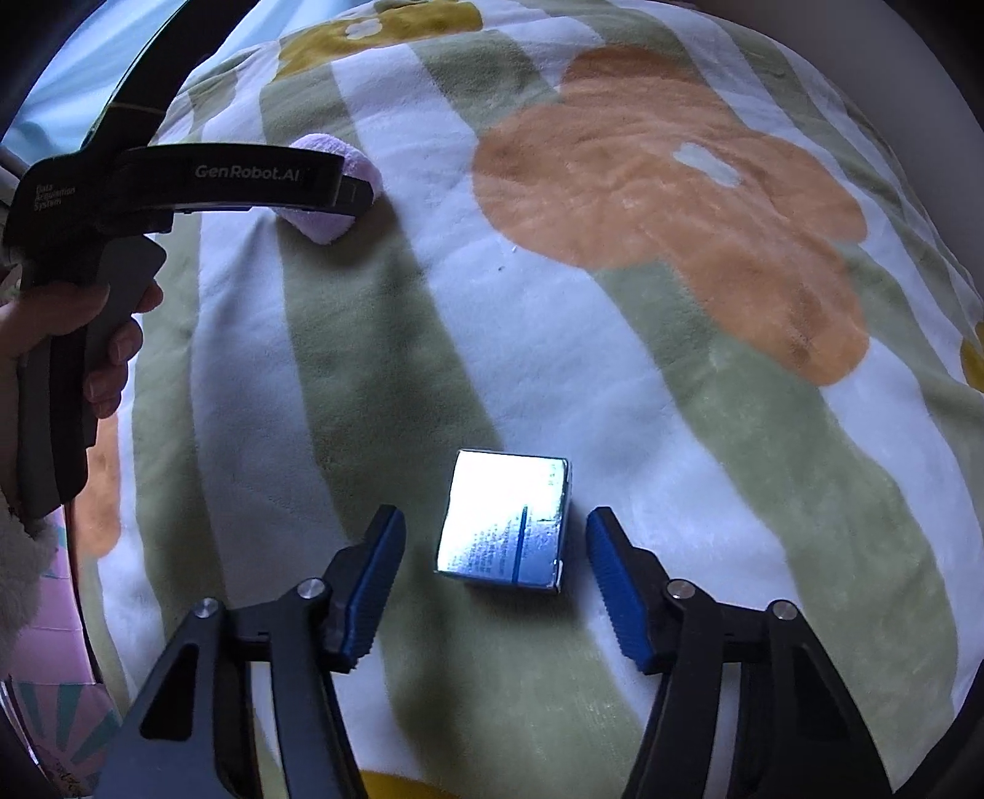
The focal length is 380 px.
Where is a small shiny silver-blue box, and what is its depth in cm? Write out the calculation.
Location: (508, 520)
Endpoints: (496, 585), (511, 454)
Size in pixels = sqrt((511 - 496)^2 + (585 - 454)^2) = 132 px
Real size: about 3.8 cm
Distance from the camera = focal length * real size / size in pixels = 380 * 3.8 / 132 = 10.9 cm
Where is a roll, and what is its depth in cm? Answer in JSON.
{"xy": [321, 227], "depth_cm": 15.8}
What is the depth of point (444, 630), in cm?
11.7
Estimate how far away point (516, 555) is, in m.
0.099
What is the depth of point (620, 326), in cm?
13.9
